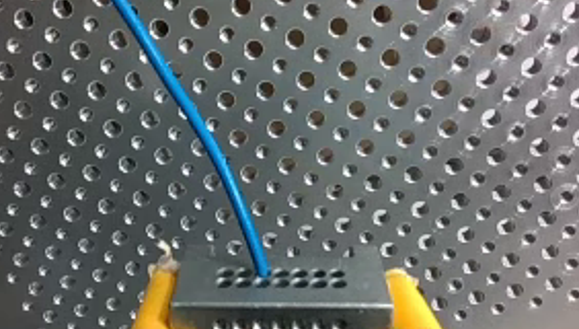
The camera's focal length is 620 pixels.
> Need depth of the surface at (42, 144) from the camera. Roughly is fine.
roughly 12 in
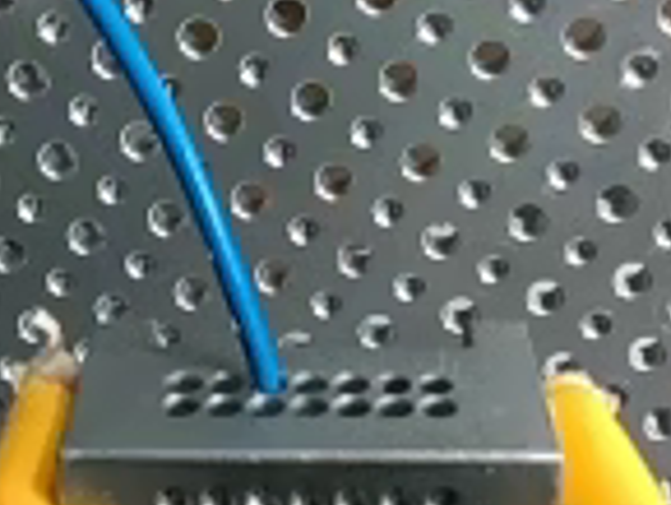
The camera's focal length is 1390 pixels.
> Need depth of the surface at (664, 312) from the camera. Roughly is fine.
roughly 13 in
